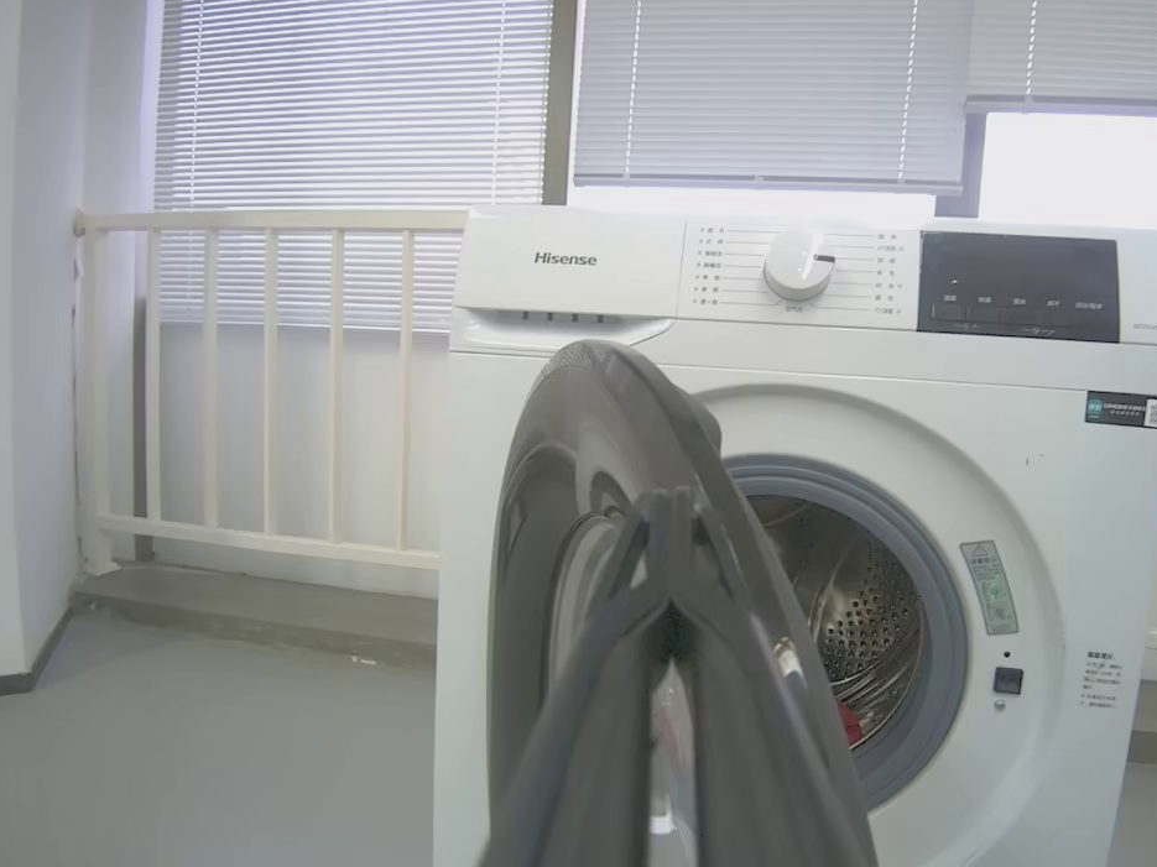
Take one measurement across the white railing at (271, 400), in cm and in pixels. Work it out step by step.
Actual span ≈ 80.6 cm
Opposite edges: (271, 212), (272, 552)
Apparent span = √((272 − 271)² + (552 − 212)²) = 340 px
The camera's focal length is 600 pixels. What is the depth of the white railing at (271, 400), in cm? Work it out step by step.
Distance = focal length × actual span ÷ apparent span = 600 × 80.6 ÷ 340 = 142.2 cm
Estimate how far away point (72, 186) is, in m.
1.413
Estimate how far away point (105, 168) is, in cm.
147.4
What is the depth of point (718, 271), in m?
0.504
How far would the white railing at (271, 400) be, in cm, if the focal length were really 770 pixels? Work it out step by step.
Distance = focal length × actual span ÷ apparent span = 770 × 80.6 ÷ 340 = 182.5 cm
